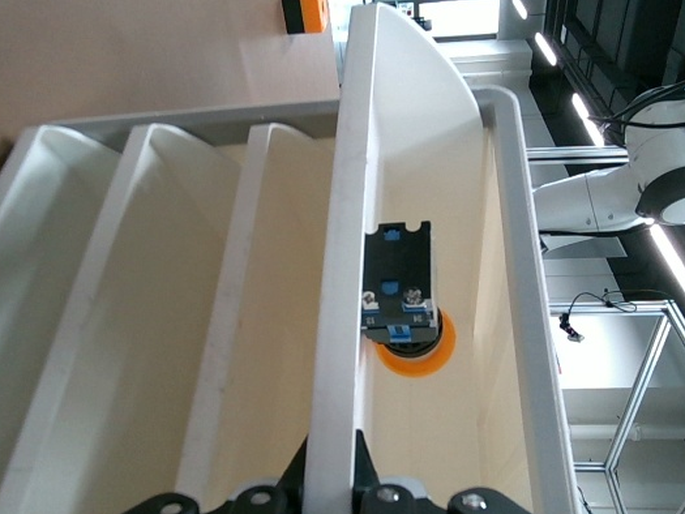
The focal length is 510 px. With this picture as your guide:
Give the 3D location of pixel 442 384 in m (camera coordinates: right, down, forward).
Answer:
(0.059, 0.074, 0.291)

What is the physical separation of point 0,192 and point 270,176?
14.4 cm

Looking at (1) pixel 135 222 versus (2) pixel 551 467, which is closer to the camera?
(2) pixel 551 467

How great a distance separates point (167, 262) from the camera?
0.979 ft

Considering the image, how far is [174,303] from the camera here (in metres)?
0.301

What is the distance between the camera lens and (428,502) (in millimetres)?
120

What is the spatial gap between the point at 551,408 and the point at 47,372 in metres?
0.206

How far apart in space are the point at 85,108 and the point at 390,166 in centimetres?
23.3

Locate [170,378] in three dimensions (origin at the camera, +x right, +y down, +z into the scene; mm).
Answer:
(-99, 70, 294)

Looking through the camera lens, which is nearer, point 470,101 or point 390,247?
point 390,247

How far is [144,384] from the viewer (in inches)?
10.61

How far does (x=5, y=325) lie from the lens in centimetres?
26.7

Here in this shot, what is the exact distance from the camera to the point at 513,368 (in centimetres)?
23.3

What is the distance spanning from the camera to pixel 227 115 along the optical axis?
289 millimetres

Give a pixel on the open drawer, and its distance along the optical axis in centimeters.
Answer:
(449,183), 30.0 centimeters

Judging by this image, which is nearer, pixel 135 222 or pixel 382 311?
pixel 382 311

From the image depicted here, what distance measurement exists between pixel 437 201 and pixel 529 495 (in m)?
0.174

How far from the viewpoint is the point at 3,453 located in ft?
0.844
